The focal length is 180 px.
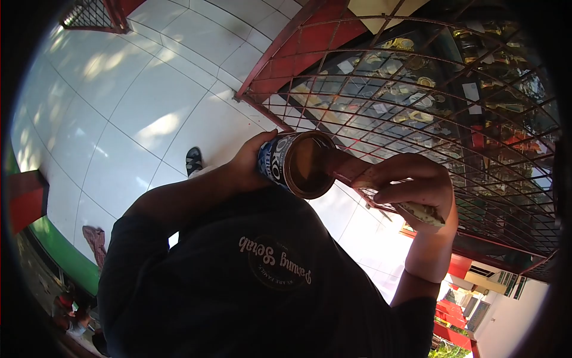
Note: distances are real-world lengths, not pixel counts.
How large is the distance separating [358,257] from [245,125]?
1.99m

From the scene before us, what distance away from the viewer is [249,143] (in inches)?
12.48

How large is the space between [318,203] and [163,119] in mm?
1577

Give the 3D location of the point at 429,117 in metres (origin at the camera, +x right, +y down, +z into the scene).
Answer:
(0.680, -0.313, 0.641)

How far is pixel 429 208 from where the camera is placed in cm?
14.6

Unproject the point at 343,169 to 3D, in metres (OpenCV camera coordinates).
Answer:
(0.072, -0.016, 0.226)

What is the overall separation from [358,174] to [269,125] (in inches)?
47.55

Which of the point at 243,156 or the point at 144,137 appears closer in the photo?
the point at 243,156

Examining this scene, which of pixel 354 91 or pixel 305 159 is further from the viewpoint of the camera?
pixel 354 91

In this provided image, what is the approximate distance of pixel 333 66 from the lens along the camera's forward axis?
743mm

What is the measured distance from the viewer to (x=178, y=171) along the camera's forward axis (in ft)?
3.58

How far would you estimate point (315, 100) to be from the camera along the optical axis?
1249mm

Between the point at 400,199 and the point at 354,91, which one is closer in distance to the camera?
the point at 400,199

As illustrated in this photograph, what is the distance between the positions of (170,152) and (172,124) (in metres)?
0.20

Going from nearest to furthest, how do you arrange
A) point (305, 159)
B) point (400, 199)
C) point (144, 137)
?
point (400, 199), point (305, 159), point (144, 137)

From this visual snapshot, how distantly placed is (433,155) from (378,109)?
46.4cm

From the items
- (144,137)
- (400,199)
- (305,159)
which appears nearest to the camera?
(400,199)

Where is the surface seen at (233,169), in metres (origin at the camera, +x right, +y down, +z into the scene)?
(-0.094, -0.023, 0.317)

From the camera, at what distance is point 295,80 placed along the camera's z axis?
0.99m

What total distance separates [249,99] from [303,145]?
108.6cm

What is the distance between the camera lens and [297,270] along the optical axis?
0.19 m

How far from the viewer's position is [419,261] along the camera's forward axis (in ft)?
0.81

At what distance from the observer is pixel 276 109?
4.275 feet
